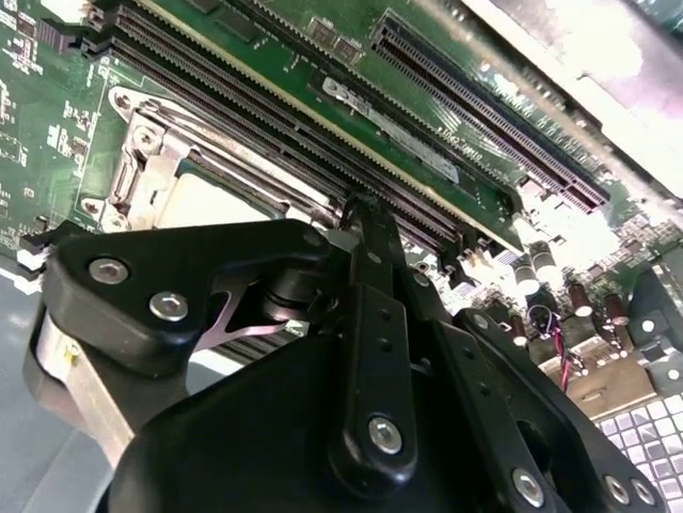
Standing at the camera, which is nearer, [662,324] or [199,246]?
[199,246]

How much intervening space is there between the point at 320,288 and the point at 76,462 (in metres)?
0.147

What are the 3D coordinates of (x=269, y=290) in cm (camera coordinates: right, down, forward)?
(-1.8, 1.0, 11.0)

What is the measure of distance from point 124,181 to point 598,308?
195 millimetres

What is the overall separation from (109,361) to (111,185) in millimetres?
111

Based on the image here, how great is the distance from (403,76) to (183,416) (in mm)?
108

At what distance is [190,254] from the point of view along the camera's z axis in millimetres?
88

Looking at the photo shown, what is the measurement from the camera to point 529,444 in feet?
0.305

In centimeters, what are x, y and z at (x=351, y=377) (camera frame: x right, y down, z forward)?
(0.2, 2.1, 7.3)

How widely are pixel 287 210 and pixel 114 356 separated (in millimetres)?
95

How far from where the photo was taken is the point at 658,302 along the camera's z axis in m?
0.157

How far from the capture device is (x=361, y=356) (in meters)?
0.078

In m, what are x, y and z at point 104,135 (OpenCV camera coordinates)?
(-0.086, -0.043, 0.153)

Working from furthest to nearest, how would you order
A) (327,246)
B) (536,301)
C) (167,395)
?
(536,301), (327,246), (167,395)

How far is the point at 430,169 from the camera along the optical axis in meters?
0.120

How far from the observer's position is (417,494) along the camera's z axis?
0.065 metres

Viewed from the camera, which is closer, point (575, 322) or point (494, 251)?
point (494, 251)

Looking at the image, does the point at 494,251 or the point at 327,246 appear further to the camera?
the point at 494,251

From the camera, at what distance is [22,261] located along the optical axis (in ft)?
0.584

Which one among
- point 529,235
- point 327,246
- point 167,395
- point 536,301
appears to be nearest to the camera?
point 167,395

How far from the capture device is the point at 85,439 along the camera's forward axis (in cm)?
18.3

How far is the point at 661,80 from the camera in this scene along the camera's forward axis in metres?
0.054
